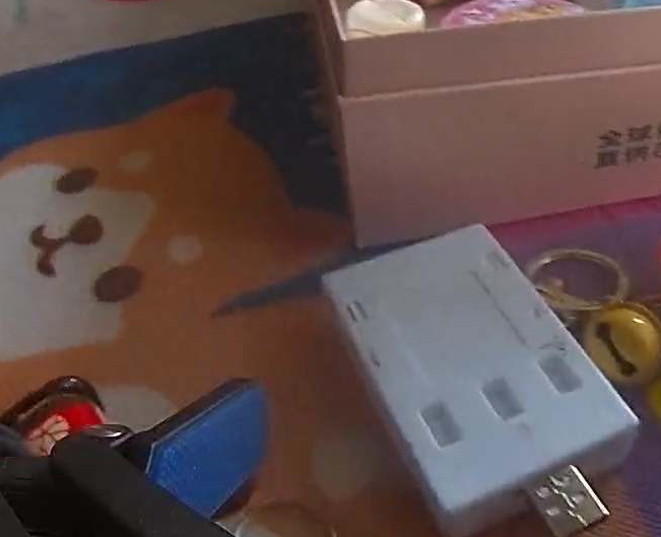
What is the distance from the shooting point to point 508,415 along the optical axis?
0.159 metres

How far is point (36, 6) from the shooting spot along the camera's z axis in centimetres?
36.1

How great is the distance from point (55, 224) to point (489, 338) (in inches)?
6.57

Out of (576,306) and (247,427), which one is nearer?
(247,427)

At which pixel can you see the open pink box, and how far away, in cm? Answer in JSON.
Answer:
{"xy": [605, 131], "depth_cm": 20.9}

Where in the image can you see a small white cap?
(384, 14)

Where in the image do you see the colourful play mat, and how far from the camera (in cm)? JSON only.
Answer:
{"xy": [97, 161], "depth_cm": 28.9}

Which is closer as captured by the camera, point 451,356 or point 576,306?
point 451,356

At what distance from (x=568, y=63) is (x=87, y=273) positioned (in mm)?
163

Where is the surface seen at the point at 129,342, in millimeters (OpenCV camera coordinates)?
(-60, 22, 218)

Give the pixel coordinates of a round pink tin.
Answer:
[504,11]

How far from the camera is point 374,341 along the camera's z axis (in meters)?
0.179

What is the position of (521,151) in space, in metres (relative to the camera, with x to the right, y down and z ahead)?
(0.054, -0.033, 0.210)

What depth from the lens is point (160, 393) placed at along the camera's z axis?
20.3cm

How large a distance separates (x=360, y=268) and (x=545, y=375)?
5.7 cm

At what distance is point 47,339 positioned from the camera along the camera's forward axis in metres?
0.223

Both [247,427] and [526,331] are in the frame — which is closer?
[247,427]

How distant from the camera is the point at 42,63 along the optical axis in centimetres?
36.1

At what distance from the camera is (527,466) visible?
0.494 feet

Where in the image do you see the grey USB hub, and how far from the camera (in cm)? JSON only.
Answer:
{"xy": [478, 380], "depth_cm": 16.7}

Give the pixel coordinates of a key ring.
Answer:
(610, 319)

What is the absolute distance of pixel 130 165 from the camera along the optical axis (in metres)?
0.283

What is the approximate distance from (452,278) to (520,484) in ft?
0.192
